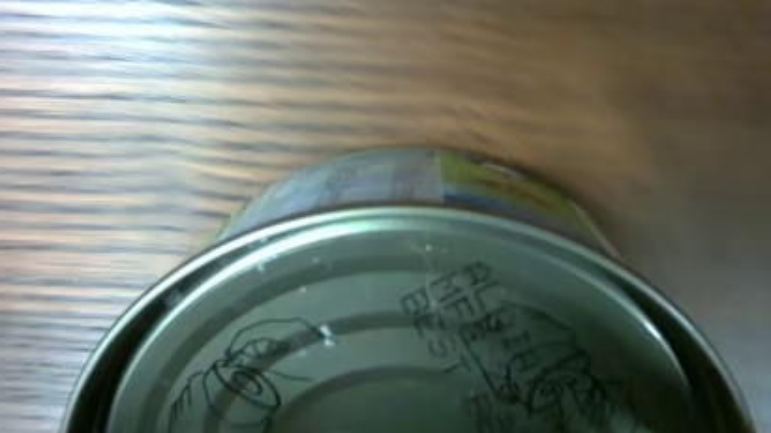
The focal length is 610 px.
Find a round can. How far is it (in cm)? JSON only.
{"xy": [404, 370], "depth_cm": 7.0}
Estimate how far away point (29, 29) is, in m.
0.084
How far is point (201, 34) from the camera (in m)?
0.084
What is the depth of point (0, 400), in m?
0.103
